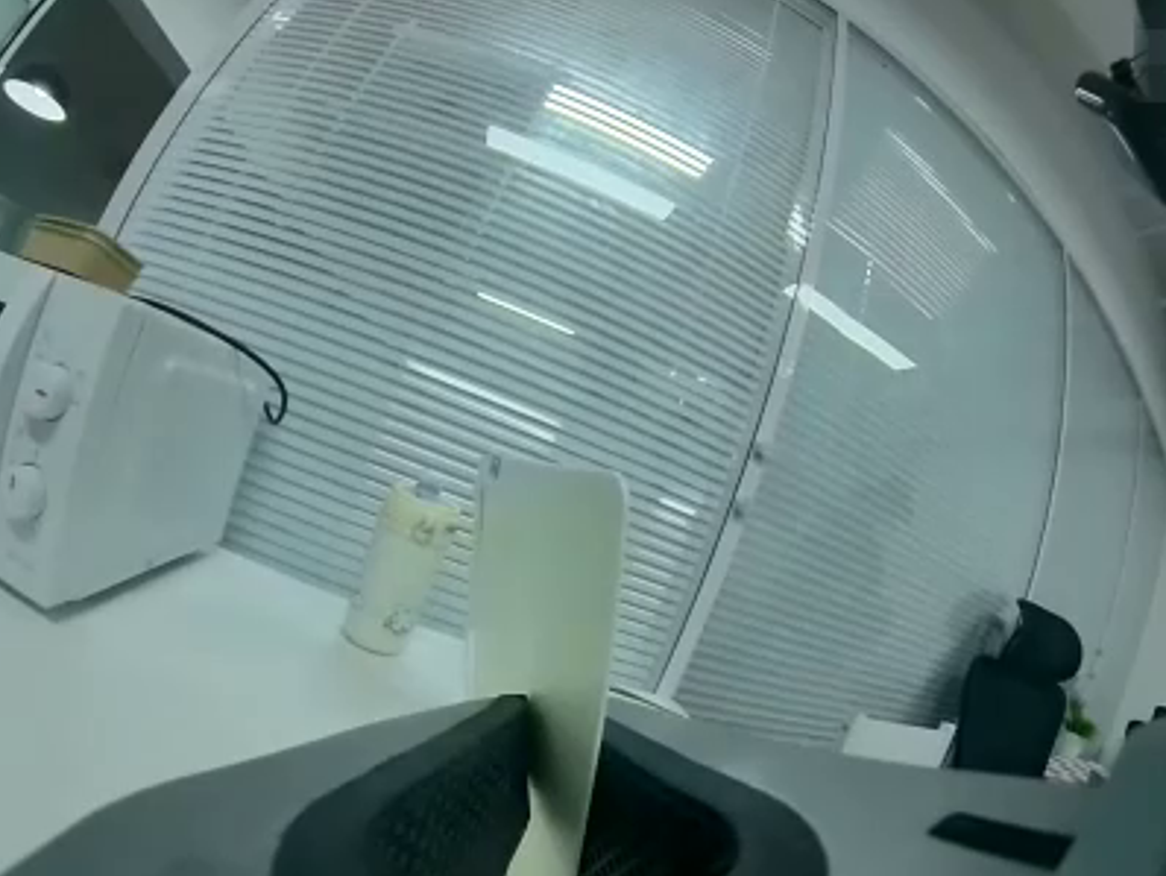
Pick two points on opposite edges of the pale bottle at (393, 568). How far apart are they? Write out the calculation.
True size ≈ 7.5 cm
Edge pixels: (368, 556), (431, 588)
Size in the image = √((431 − 368)² + (588 − 556)²) = 71 px
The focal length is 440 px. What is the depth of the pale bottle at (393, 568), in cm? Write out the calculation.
Depth = focal length × true size / size in the image = 440 × 7.5 / 71 = 46.5 cm
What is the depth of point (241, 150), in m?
0.53
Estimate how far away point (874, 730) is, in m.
0.55
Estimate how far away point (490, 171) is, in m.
0.59
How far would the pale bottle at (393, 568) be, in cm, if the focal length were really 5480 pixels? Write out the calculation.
Depth = focal length × true size / size in the image = 5480 × 7.5 / 71 = 578.9 cm
